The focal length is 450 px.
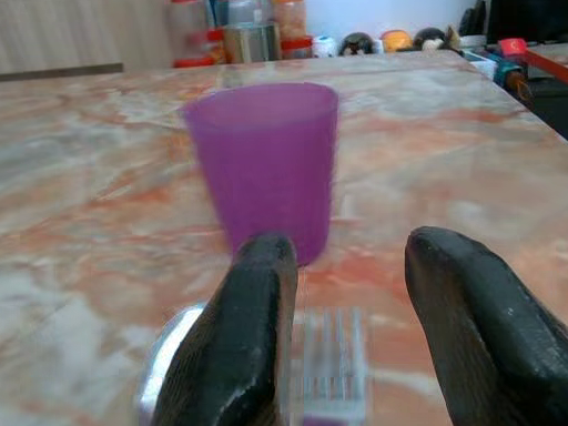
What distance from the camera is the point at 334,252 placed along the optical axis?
0.226 m

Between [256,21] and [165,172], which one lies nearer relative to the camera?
[165,172]

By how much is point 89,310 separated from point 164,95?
0.424 metres

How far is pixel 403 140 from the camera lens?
0.358 m

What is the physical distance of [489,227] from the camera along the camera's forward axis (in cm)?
22.9

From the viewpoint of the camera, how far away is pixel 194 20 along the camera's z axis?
3.486ft

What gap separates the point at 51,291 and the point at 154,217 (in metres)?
0.076

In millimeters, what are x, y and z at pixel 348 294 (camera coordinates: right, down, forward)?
(28, 36, 195)

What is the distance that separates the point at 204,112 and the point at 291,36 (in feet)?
3.469

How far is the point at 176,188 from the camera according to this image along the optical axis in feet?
1.048

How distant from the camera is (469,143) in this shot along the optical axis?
0.335 metres

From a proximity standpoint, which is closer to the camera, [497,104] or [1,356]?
[1,356]

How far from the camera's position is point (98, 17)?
83.2cm

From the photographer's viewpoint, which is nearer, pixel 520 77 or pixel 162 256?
pixel 162 256

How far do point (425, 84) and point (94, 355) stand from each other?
1.488 ft

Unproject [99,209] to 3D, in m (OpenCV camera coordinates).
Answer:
(-0.123, -0.003, 0.302)

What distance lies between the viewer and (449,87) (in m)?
0.488

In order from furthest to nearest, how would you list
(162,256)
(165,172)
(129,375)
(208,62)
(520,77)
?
(208,62), (520,77), (165,172), (162,256), (129,375)

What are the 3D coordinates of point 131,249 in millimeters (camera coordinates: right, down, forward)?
(-85, 20, 252)

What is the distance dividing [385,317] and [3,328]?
0.166 meters

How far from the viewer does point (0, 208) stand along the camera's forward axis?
0.322m

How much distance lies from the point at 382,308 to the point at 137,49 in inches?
35.04

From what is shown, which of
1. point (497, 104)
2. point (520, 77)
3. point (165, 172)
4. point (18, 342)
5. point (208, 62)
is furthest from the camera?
point (208, 62)
